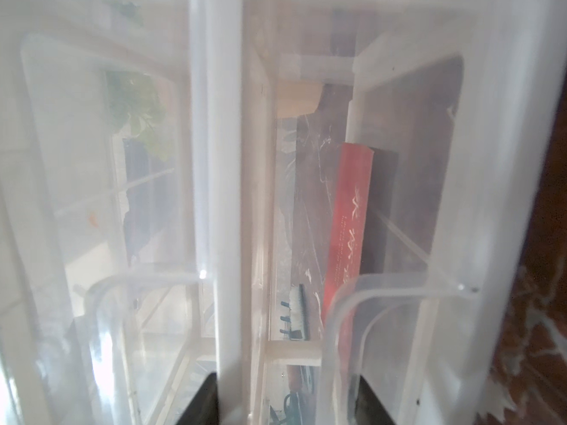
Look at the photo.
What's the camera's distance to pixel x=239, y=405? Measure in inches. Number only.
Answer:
3
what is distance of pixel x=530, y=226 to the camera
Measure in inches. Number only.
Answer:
3
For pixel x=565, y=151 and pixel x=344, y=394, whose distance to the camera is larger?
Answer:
pixel x=344, y=394
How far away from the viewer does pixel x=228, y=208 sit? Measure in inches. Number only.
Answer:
3
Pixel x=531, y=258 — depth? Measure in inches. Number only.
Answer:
3
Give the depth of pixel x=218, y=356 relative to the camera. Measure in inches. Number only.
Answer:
3
